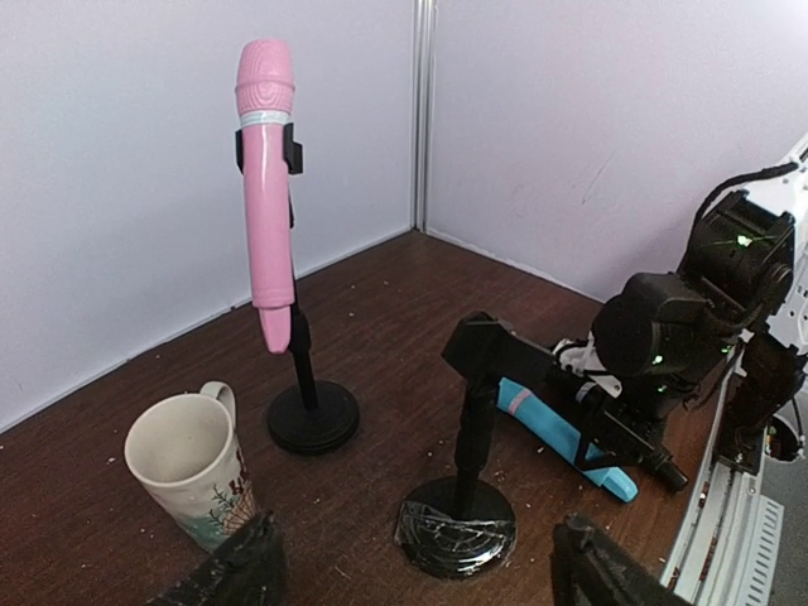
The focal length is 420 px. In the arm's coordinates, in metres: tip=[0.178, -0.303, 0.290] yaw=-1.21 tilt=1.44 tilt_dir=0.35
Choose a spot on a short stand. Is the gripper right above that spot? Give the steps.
Short stand: pixel (312, 417)
Where the gripper would land: below the image
Offset right in the image ≈ -0.111 m
Offset up in the image ≈ 0.280 m
Image right, in the arm's axes = (cos(yaw), sin(yaw)) = (cos(-1.21), sin(-1.21)) = (0.353, -0.936)
Image up, in the arm's axes = (-sin(yaw), cos(yaw)) = (0.936, 0.353)
Move = offset right * image right + offset up * image up = -0.111 * (0.353, -0.936) + 0.280 * (0.936, 0.353) = (0.223, 0.203) m
Goal = tip + move = (0.178, -0.303) + (0.223, 0.203) = (0.401, -0.100) m
Distance to move = sqrt(0.223^2 + 0.203^2) = 0.302 m
Lined up (within 0.02 m)? 0.302 >= 0.02, so no
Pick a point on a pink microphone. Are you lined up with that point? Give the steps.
Pink microphone: pixel (265, 87)
Where the gripper would land: below the image
Offset right in the image ≈ -0.109 m
Offset up in the image ≈ 0.249 m
Image right, in the arm's axes = (cos(yaw), sin(yaw)) = (cos(-1.21), sin(-1.21)) = (0.353, -0.936)
Image up, in the arm's axes = (-sin(yaw), cos(yaw)) = (0.936, 0.353)
Move = offset right * image right + offset up * image up = -0.109 * (0.353, -0.936) + 0.249 * (0.936, 0.353) = (0.195, 0.190) m
Goal = tip + move = (0.178, -0.303) + (0.195, 0.190) = (0.373, -0.113) m
Distance to move = sqrt(0.195^2 + 0.190^2) = 0.272 m
Lined up (within 0.02 m)? 0.272 >= 0.02, so no
